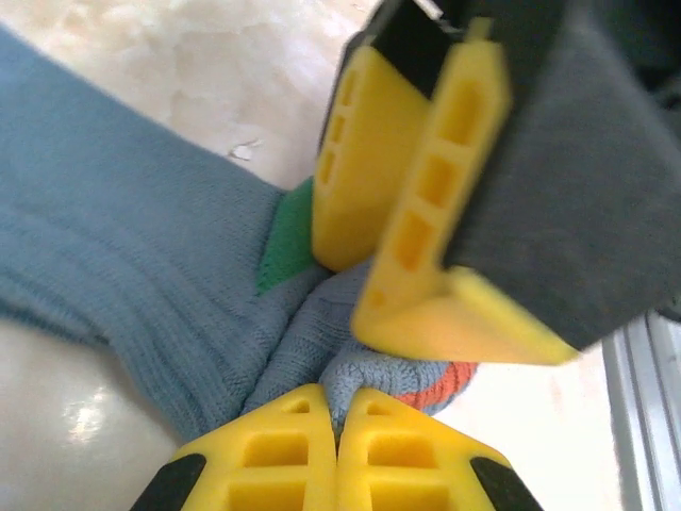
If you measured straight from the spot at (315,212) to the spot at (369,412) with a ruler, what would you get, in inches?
The direct distance between the spot at (315,212) and the spot at (369,412) works out to 3 in.
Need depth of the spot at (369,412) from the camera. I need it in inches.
The distance between the lens and the spot at (369,412) is 3 in.
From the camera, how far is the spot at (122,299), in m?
The distance between the lens and the spot at (122,299) is 0.10 m.
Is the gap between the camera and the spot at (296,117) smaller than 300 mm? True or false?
True
